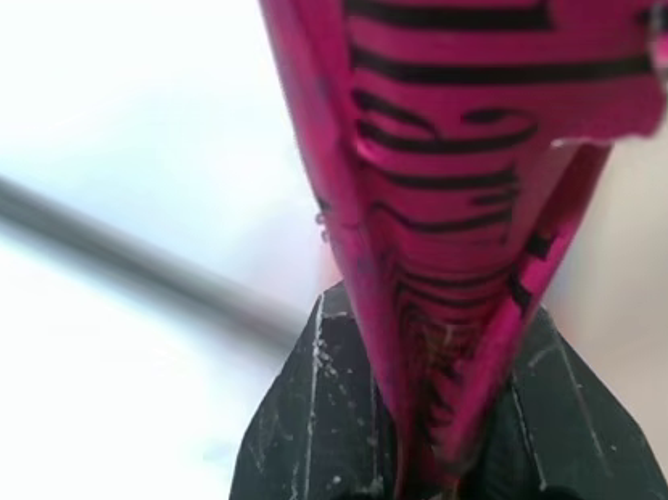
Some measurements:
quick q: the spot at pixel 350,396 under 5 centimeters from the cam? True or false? false
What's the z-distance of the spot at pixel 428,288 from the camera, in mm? about 59 millimeters
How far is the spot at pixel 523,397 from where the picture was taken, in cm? about 6.2 centimeters
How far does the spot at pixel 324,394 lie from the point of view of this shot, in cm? about 6.3 centimeters
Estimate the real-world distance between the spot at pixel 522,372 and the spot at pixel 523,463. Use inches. about 0.4 inches
